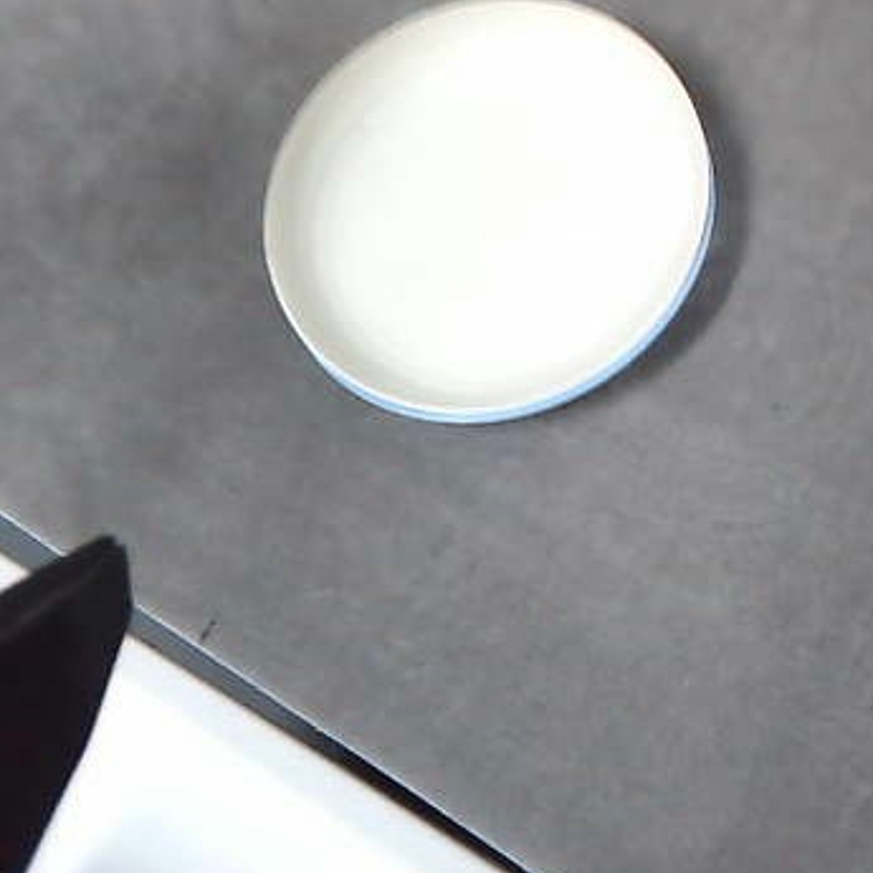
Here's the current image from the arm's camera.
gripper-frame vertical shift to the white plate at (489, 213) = 0.081m down
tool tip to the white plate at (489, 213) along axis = 0.397m
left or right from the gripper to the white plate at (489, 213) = left
